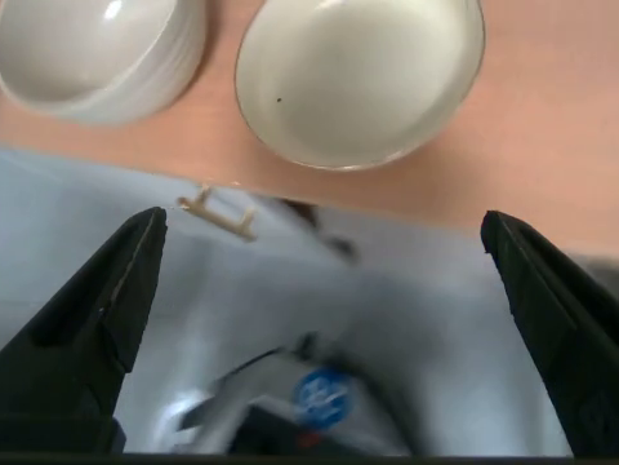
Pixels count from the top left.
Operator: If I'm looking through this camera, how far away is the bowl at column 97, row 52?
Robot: 30.4 cm
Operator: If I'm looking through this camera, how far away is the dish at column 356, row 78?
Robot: 27.3 cm
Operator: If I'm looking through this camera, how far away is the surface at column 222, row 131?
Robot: 29.7 cm
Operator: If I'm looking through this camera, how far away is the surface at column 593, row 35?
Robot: 24.3 cm
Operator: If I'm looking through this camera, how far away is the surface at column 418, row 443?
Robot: 89.9 cm
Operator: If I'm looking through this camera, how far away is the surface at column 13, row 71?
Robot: 27.1 cm
